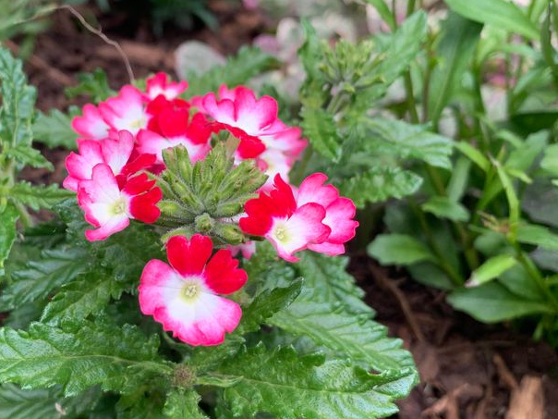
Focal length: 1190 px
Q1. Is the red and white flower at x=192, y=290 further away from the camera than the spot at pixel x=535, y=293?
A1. no

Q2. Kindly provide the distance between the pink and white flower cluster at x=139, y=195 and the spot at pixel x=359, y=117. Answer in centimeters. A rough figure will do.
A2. 8

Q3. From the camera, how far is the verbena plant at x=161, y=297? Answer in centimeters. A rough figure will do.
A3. 26

